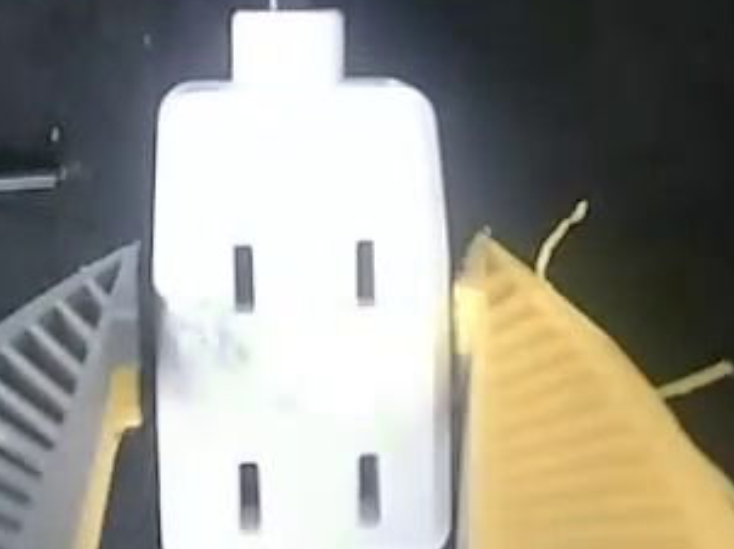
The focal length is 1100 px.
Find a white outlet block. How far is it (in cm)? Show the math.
Location: (300, 239)
Edge pixels: (159, 295), (448, 295)
Apparent size = 448 - 159 = 289 px
True size ≈ 3.1 cm
Depth = focal length · true size / apparent size = 1100 · 3.1 / 289 = 11.8 cm
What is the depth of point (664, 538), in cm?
8.5
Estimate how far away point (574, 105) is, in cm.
16.0
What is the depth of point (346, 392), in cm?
11.8
